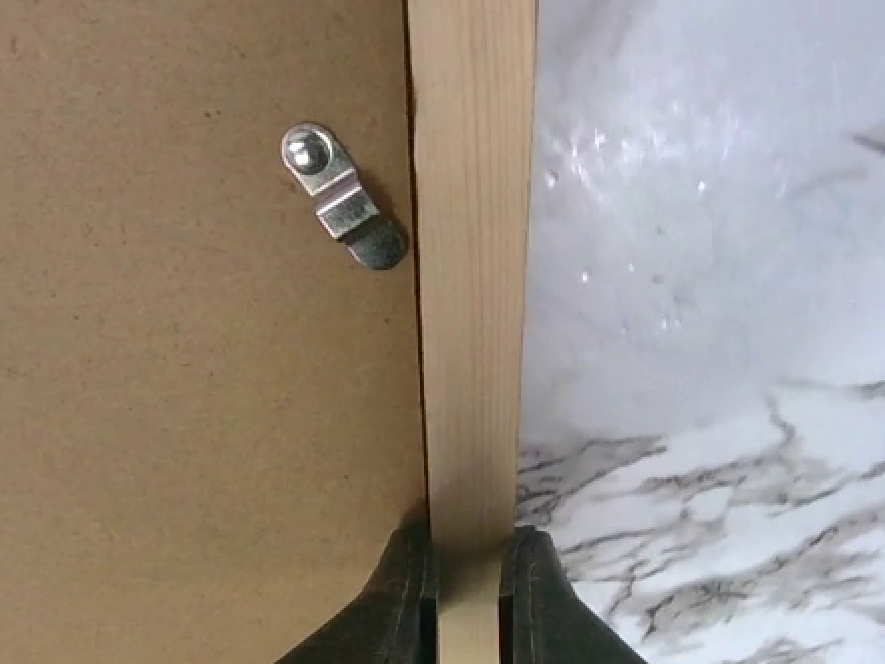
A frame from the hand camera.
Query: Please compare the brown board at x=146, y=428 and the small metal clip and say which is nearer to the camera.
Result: the small metal clip
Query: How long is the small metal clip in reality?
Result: roughly 0.9 inches
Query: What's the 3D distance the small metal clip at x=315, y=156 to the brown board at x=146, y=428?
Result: roughly 2.3 inches
